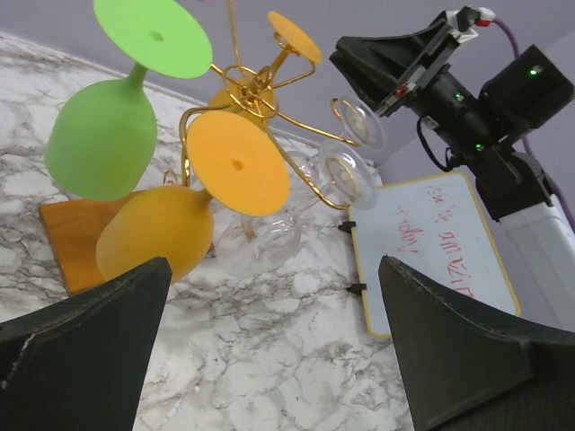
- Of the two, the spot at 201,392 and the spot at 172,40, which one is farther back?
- The spot at 201,392.
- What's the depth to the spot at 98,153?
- 27.3 centimeters.
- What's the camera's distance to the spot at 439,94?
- 38.5 centimeters.
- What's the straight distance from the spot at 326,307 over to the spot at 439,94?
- 44.4 centimeters.
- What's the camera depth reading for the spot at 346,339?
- 68.3 centimeters.
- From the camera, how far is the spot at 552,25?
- 72.6 centimeters.
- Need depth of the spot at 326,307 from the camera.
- 68.9 centimeters.
